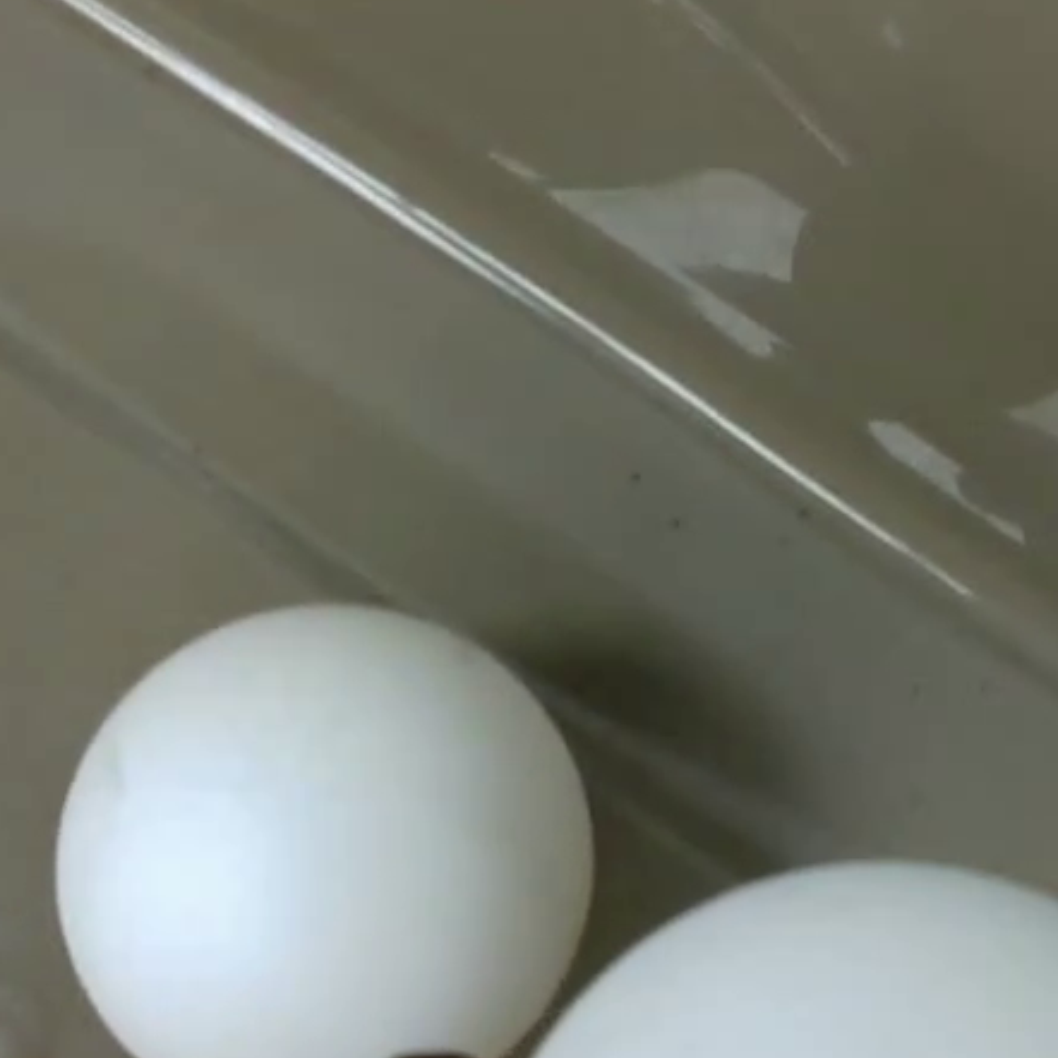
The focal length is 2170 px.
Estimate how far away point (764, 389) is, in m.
0.194
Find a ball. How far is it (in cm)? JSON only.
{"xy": [325, 857], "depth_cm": 15.3}
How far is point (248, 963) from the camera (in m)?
0.155
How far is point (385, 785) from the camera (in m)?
0.155
